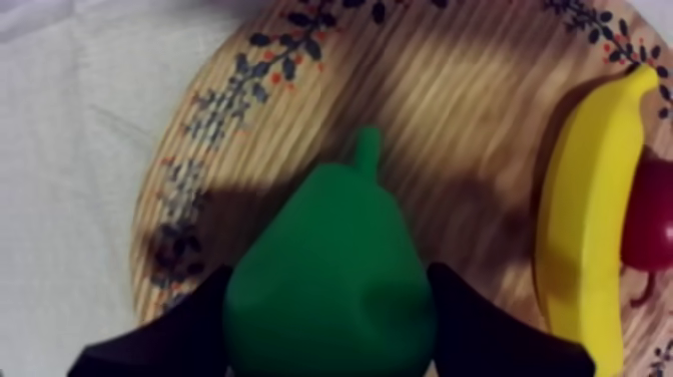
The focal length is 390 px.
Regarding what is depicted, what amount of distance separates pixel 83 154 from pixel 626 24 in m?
0.24

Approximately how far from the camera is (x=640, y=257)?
118 millimetres

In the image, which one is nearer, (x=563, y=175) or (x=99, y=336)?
(x=563, y=175)

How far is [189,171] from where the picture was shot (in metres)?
0.13

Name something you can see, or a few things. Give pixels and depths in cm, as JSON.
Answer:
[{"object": "small red fruit", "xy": [651, 226], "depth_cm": 11.1}]

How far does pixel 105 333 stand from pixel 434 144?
0.575 ft

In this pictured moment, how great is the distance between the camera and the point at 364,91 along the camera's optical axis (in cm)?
13.2

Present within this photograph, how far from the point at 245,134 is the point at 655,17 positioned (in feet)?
0.61

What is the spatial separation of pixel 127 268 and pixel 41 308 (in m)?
0.07

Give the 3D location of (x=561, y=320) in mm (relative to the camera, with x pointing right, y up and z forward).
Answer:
(84, -51, 130)

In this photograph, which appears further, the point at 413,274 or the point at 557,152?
the point at 557,152

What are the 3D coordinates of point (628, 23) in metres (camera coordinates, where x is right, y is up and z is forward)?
(0.120, 0.071, 0.123)

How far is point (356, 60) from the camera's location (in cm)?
13.0

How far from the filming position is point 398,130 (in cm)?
13.6

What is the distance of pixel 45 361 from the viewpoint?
0.16 m

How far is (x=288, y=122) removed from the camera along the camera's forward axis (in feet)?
0.44

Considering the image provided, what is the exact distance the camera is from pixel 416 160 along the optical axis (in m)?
0.14

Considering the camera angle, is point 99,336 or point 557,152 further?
point 99,336
